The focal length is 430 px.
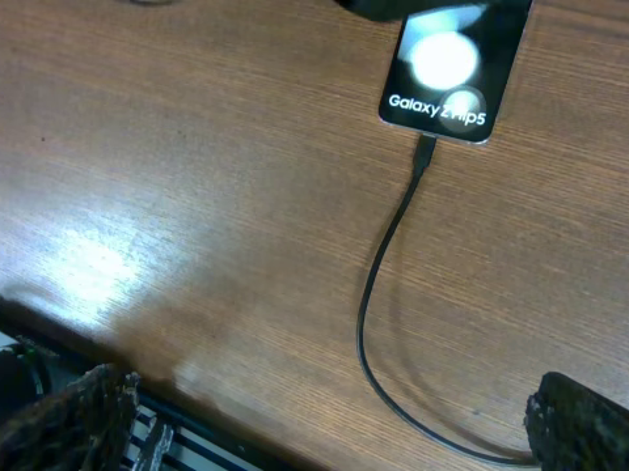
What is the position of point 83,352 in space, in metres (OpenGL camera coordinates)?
(-0.197, -0.100, -0.371)

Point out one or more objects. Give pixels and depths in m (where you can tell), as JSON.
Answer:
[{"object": "phone", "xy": [444, 71], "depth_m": 0.254}, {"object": "charger cable", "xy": [372, 280]}]

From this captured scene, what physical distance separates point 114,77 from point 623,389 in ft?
1.364

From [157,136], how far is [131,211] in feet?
0.208

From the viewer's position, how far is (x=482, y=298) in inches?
10.06

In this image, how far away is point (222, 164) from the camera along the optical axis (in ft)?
1.039

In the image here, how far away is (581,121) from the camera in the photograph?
233mm

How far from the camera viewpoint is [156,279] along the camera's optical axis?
34.0cm

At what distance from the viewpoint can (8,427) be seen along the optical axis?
6.6cm

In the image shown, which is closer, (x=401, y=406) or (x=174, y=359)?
(x=401, y=406)

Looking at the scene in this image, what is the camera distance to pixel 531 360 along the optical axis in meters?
0.247

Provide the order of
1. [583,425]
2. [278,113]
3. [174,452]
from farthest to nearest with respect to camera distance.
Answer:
[174,452] > [278,113] > [583,425]

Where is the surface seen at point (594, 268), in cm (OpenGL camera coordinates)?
(16.0, -1.9, -23.3)

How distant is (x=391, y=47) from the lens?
0.270 meters

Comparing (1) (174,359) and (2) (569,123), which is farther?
(1) (174,359)

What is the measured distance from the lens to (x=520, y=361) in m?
0.249

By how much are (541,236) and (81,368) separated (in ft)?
1.167

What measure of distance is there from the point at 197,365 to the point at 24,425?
0.907 ft
